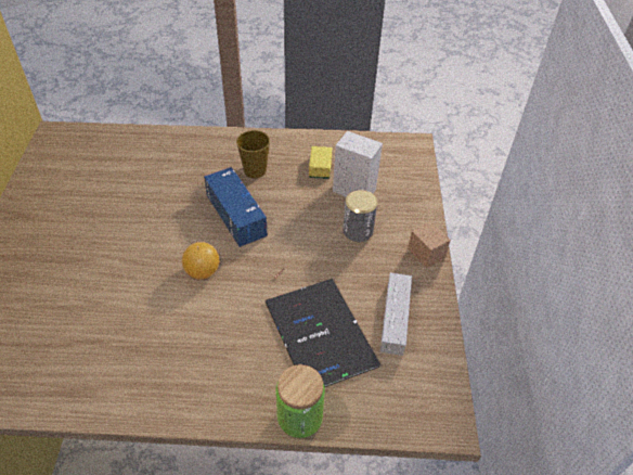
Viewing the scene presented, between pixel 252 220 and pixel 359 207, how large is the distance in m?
0.25

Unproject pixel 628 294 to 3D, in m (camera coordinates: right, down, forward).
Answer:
(0.551, 0.101, 1.098)

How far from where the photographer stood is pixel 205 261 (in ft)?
4.35

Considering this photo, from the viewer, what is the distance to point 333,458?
198.9cm

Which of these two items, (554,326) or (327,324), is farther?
(554,326)

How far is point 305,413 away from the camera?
3.464 feet

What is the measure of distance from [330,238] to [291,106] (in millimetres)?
1532

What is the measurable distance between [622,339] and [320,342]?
56.3 cm

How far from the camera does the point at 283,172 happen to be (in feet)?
5.32

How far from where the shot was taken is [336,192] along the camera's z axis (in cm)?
157.2

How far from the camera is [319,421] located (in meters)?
1.12

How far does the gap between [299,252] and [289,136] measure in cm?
43.3

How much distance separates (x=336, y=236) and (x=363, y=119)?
155.3 cm

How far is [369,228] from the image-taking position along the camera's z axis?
1430mm

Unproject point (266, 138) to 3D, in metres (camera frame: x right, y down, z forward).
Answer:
(-0.131, -0.259, 1.571)

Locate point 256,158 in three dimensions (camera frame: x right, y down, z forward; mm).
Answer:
(-154, -201, 1542)

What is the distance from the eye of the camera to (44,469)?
1863mm

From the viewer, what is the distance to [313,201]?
1553mm

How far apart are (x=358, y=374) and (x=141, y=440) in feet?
1.45

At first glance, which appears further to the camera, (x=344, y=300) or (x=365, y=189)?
(x=365, y=189)
